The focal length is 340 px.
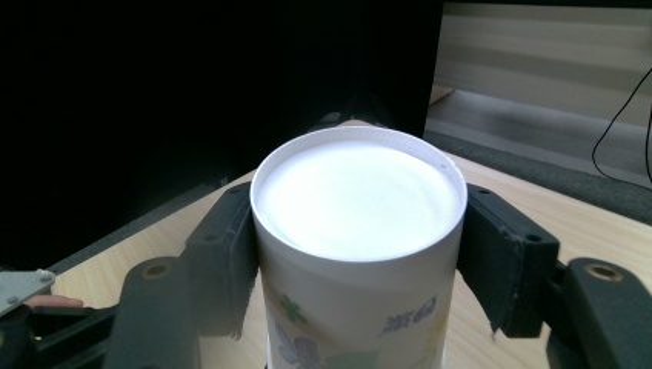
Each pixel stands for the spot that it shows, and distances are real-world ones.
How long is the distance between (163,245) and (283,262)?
1.354ft

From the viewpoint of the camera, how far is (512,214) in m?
0.076

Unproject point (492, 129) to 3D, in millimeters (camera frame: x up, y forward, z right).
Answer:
(287, 1769, 890)

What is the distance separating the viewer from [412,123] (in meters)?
1.466

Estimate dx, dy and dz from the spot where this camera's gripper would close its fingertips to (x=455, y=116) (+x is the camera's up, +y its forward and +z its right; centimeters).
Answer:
(40.5, 184.2, 75.6)

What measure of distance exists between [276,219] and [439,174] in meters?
0.041

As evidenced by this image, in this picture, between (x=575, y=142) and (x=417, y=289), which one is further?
(x=575, y=142)

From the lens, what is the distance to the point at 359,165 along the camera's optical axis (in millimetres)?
86

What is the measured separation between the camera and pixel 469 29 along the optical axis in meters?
1.517

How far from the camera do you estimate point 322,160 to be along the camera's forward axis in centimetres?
8.8

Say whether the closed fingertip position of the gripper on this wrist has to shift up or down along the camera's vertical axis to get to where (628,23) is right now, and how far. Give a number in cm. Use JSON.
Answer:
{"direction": "up", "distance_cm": 55.3}

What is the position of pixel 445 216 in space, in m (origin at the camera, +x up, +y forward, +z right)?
(-0.007, 0.073, 0.026)

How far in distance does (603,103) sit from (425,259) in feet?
5.433

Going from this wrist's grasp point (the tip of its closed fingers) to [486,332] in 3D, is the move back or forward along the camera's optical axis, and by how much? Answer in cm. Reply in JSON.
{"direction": "forward", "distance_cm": 17.3}

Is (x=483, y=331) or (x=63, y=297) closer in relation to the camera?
(x=63, y=297)

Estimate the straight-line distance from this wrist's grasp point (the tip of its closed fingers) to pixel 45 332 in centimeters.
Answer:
26.2

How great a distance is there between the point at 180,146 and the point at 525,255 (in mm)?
820

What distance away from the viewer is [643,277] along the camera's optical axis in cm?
30.9

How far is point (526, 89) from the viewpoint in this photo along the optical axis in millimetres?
1471

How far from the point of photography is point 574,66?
1300mm

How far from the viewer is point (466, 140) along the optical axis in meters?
1.759

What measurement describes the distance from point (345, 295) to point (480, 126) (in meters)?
1.971

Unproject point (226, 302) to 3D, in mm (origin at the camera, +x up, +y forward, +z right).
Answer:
(-24, 67, -20)

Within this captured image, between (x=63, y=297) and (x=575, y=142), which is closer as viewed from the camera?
(x=63, y=297)

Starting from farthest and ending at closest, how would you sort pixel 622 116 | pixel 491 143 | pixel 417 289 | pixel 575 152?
pixel 491 143, pixel 575 152, pixel 622 116, pixel 417 289

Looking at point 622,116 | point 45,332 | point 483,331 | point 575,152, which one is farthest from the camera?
point 575,152
